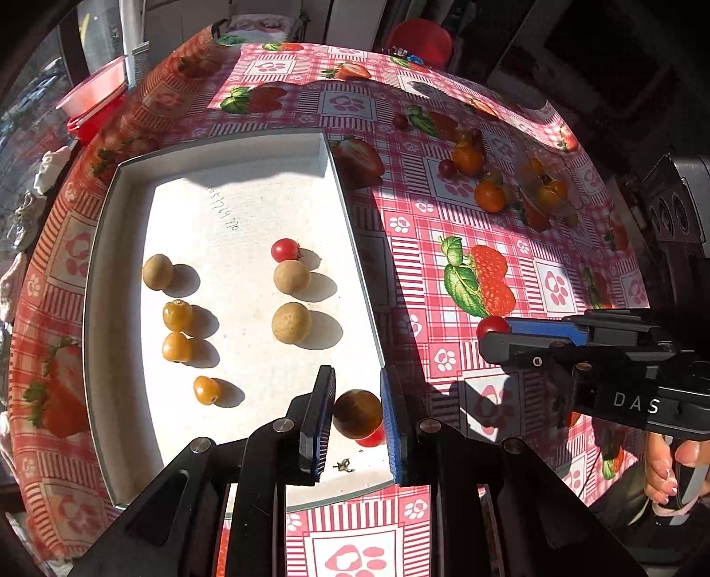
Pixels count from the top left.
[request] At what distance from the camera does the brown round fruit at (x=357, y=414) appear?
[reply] 11 cm from the camera.
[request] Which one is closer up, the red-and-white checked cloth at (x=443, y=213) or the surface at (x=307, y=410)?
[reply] It looks like the surface at (x=307, y=410) is nearer.
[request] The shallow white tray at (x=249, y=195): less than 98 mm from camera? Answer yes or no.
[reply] No.
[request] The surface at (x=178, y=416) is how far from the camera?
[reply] Its depth is about 15 cm.
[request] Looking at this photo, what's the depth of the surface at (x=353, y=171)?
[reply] Estimated at 25 cm.
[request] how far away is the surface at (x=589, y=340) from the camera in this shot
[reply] Its depth is about 12 cm.
